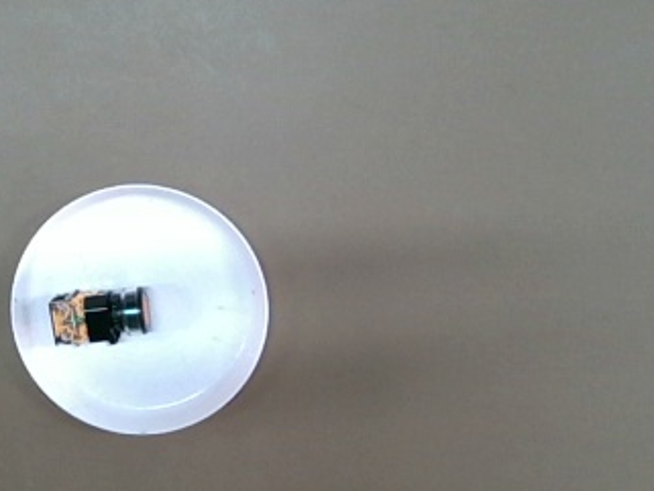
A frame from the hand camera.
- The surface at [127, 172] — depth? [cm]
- 55.5 cm
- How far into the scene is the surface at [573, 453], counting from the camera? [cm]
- 64.3 cm
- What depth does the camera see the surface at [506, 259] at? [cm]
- 61.0 cm
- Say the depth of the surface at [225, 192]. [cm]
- 56.8 cm
